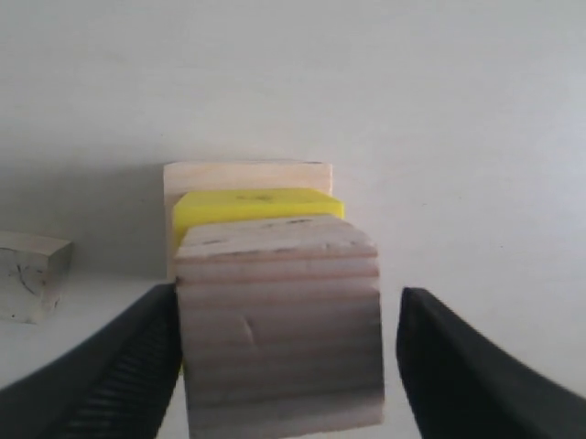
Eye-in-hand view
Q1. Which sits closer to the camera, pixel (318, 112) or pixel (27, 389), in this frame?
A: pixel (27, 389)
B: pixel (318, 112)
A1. A: pixel (27, 389)

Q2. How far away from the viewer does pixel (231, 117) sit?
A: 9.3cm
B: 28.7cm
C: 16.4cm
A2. B: 28.7cm

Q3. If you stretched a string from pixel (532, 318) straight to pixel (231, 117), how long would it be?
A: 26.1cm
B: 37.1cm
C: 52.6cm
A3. A: 26.1cm

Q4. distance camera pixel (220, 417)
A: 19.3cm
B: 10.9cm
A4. B: 10.9cm

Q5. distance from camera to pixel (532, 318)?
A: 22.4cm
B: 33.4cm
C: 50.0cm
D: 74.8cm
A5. B: 33.4cm

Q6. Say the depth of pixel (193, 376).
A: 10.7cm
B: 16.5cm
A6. A: 10.7cm

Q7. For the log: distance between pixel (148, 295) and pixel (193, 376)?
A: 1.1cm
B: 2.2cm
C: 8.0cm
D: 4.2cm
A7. B: 2.2cm

